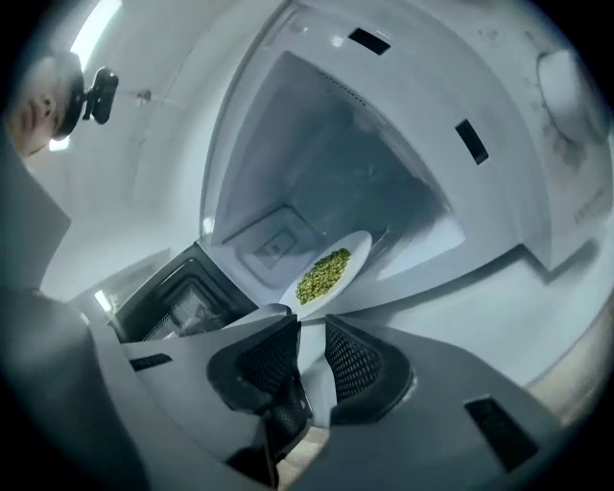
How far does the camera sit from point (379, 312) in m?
0.146

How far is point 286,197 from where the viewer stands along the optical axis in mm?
393

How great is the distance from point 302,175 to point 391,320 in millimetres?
351

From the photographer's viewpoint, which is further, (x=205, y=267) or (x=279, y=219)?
(x=279, y=219)

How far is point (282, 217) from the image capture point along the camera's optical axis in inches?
15.64

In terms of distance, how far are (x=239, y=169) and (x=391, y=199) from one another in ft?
1.001

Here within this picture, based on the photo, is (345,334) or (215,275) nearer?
(345,334)

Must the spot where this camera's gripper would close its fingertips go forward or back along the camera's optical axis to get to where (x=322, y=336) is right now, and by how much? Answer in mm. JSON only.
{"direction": "forward", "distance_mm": 81}

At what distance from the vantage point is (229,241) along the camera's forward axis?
264 mm

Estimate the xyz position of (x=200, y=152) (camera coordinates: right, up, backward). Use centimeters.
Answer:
(-113.6, 98.7, -120.0)

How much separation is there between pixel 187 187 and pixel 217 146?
6.878ft

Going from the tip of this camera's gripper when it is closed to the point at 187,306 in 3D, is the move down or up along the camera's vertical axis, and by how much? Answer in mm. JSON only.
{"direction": "down", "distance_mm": 54}

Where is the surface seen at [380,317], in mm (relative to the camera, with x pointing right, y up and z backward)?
(80, -80, -139)

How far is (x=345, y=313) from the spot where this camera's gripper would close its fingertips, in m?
0.097

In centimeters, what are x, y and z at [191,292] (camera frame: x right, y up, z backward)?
(-20.3, -8.5, -20.9)

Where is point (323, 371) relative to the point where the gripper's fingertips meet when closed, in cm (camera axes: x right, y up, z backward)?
(2.6, -9.1, -2.7)

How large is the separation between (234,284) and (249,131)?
0.234 metres

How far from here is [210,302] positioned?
22.0 cm

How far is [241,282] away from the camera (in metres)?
0.246

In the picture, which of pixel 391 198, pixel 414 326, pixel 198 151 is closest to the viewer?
pixel 414 326

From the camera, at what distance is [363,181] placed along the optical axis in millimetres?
312

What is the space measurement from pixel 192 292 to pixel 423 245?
1.078ft

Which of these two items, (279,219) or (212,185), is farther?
(279,219)

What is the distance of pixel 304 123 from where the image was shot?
0.535 feet

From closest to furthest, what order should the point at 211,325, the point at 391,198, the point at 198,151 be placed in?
1. the point at 211,325
2. the point at 391,198
3. the point at 198,151

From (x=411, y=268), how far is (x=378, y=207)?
262mm

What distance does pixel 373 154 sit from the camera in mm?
263
